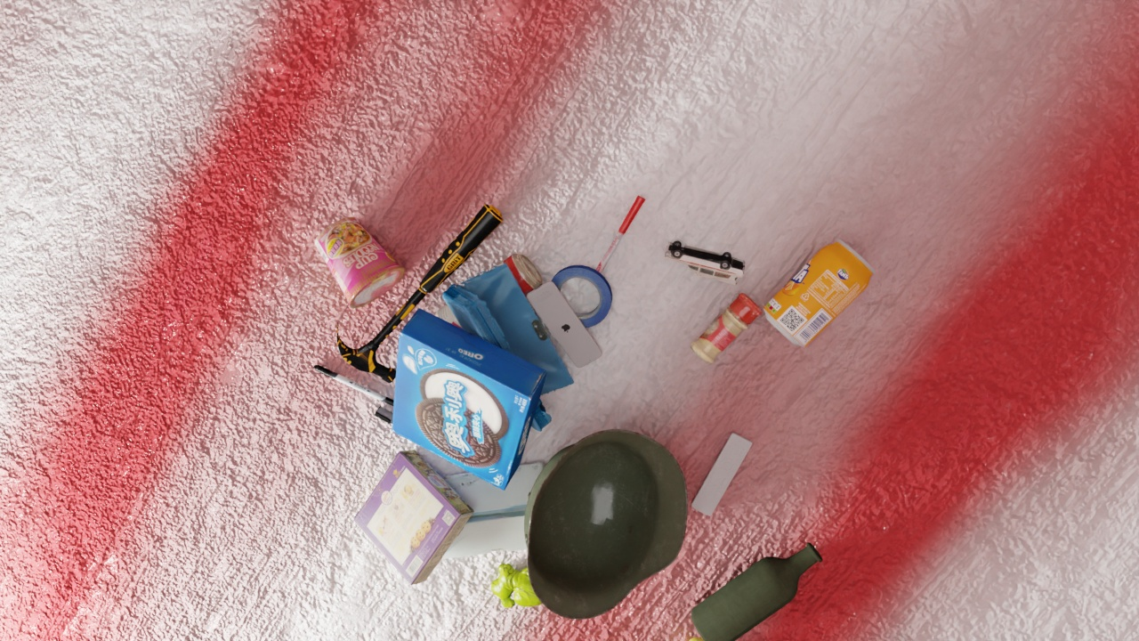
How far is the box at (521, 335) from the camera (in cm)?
115.3
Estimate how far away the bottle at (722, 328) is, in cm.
115.5
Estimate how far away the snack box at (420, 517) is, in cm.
124.7
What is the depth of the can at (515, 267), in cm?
118.8
